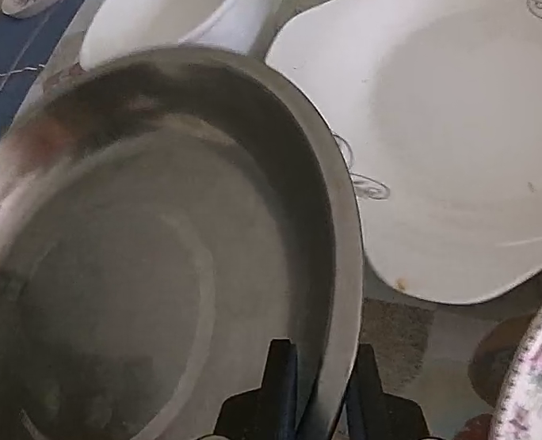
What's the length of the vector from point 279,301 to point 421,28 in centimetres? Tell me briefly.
Straight line: 15.8cm.
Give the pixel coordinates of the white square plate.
496,114
